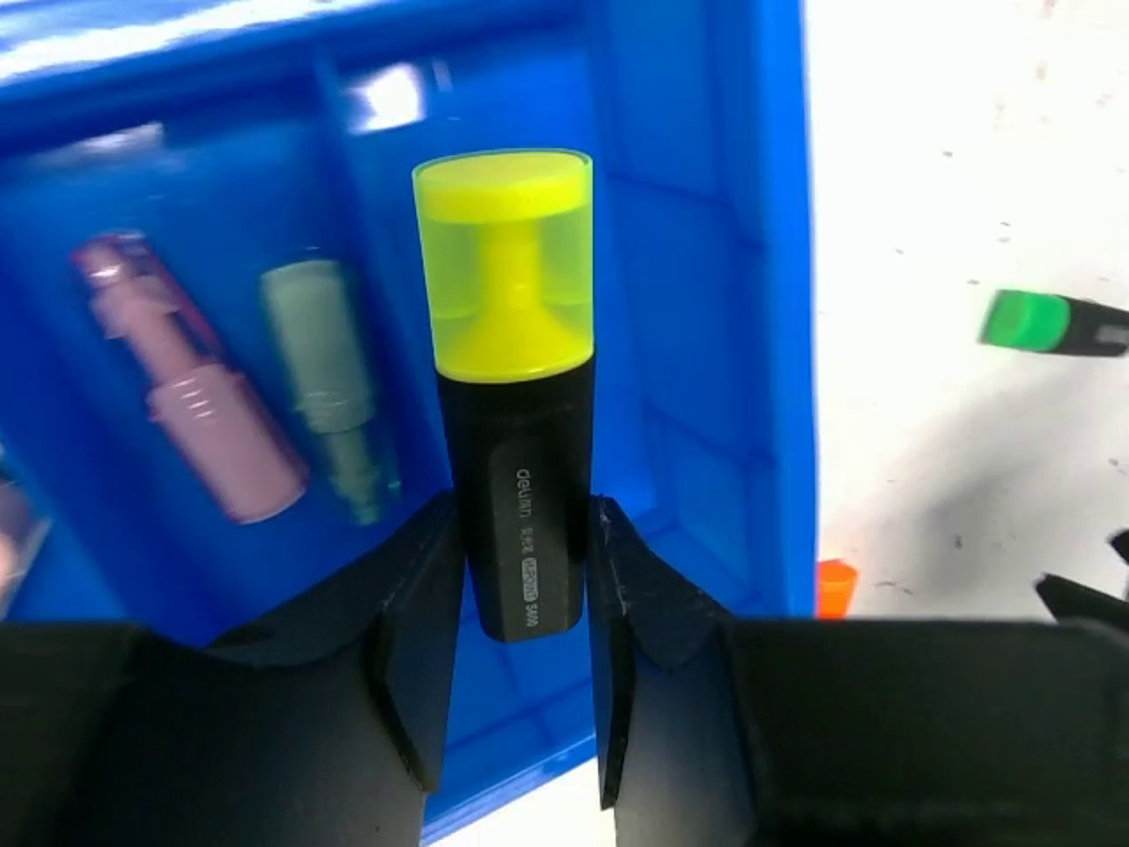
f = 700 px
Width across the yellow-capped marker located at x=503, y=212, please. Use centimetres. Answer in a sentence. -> For the yellow-capped marker located at x=503, y=212, the width is 2.6 centimeters.
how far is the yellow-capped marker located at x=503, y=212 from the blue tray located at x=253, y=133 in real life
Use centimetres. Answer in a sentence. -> The real-world distance between the blue tray located at x=253, y=133 and the yellow-capped marker located at x=503, y=212 is approximately 11.2 centimeters.
